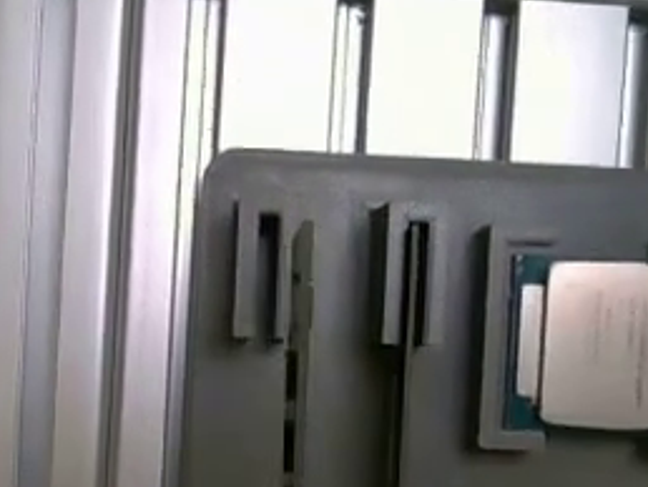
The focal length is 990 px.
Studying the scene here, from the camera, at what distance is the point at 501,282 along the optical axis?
0.847 ft

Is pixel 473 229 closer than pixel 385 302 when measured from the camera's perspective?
No

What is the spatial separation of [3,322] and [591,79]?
0.17 metres

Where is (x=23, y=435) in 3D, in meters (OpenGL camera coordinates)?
(-0.081, -0.051, -0.256)

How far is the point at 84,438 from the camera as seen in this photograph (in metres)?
0.26

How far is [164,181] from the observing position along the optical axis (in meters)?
0.27

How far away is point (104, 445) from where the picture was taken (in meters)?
0.26

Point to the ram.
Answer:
[282,458]

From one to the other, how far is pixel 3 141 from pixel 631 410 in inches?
6.99

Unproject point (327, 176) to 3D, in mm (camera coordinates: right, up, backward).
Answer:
(0, 17, -267)

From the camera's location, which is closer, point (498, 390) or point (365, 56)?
point (498, 390)

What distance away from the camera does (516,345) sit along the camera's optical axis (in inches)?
10.06

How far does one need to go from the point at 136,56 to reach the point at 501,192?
0.339 feet

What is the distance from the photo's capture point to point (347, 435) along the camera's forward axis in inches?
10.22

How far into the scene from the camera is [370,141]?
275mm

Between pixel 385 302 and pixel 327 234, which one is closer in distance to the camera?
pixel 385 302

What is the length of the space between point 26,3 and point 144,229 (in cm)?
6.8

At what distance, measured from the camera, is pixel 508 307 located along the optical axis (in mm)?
258
